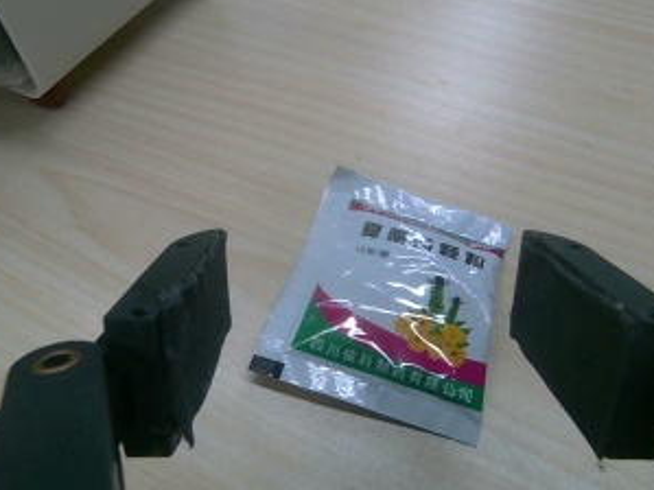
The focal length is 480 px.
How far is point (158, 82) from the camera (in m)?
0.227
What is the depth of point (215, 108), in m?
0.217
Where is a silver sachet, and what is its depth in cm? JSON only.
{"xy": [390, 302], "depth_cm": 15.1}
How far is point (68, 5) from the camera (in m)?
0.190
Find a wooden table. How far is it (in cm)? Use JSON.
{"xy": [633, 108], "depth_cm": 22.3}
